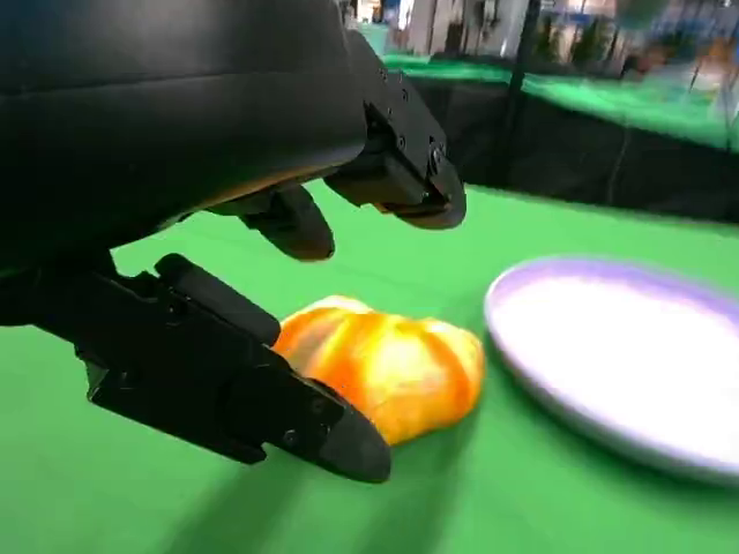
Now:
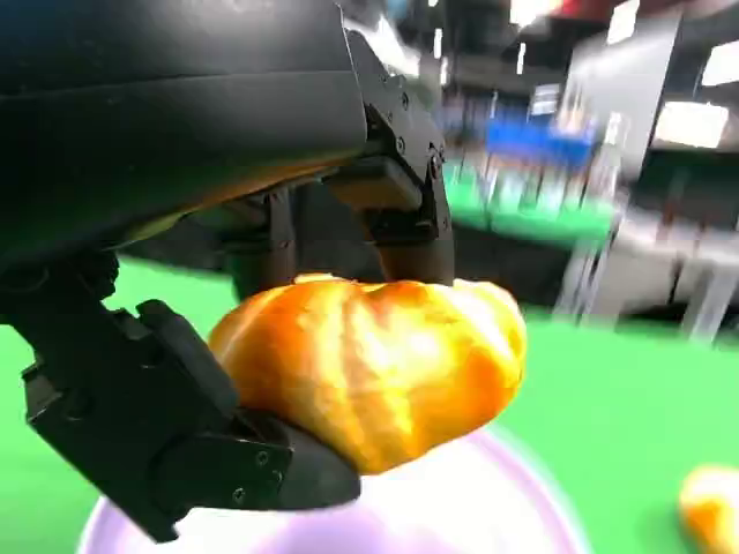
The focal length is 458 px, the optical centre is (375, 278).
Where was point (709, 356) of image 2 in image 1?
out of view
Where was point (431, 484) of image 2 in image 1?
[699, 342]
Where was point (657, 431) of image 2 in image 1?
out of view
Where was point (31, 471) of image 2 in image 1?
[404, 293]
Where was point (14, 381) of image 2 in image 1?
[360, 242]
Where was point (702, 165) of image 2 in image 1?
out of view
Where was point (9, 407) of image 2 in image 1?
[367, 258]
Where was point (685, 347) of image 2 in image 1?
out of view
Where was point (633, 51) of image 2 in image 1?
out of view
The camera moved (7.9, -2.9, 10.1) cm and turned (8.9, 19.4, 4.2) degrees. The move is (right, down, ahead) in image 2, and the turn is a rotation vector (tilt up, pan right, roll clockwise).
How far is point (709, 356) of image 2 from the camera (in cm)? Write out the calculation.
Match in image 1: out of view, so can't triangulate
Depth ≈ 48.6 cm
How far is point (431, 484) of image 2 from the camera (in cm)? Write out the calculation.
Match in image 1: (699, 342)
Lens distortion: small
Without the rotation = (699, 342) rotated by (-8.9, -19.4, -4.2) degrees = (516, 385)
Shift in y = 385 - 484 = -99 px
Pixels from centre = 385 - 278 = 107 px
Depth = (focal length · move down - pixels from centre · move ahead) / shift = (458 · (-2.9) - 107 · 10.1) / (-99) = (-1328.2 - 1080.7) / (-99) = -2408.9 / (-99) = 24.3 cm
